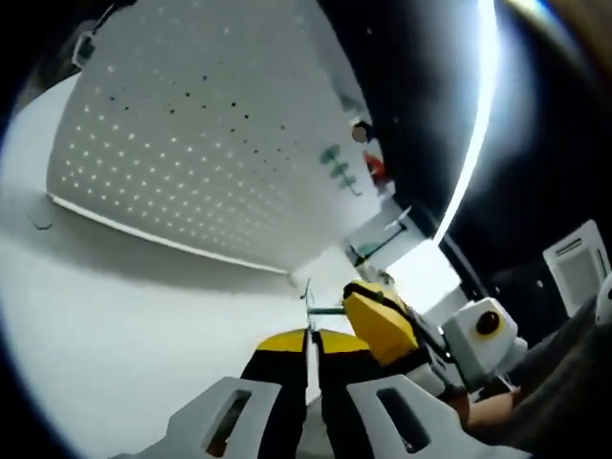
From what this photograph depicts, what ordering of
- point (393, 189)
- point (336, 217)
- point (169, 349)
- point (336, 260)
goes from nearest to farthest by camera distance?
1. point (169, 349)
2. point (336, 217)
3. point (336, 260)
4. point (393, 189)

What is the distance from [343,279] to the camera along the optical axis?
1310mm

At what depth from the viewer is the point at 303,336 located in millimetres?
97

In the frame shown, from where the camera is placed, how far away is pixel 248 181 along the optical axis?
29.8cm

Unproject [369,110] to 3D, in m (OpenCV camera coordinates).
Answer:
(1.109, -2.260, 3.117)

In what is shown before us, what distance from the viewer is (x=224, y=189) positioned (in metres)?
0.289

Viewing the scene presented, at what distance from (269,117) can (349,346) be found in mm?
259

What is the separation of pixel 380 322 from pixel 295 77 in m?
0.262

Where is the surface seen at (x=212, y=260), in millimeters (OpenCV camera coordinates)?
(-206, 57, 399)

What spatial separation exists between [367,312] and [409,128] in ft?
11.991

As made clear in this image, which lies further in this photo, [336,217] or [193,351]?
[336,217]

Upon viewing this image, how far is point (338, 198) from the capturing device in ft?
1.504

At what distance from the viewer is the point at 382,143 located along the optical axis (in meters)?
3.711

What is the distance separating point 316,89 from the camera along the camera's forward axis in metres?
0.220

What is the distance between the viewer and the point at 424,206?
4307 mm

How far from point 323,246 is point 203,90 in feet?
1.769

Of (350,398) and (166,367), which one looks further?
(166,367)

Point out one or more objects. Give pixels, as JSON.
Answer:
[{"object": "thin metal hook", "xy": [308, 316]}, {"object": "white desk", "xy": [115, 324]}]
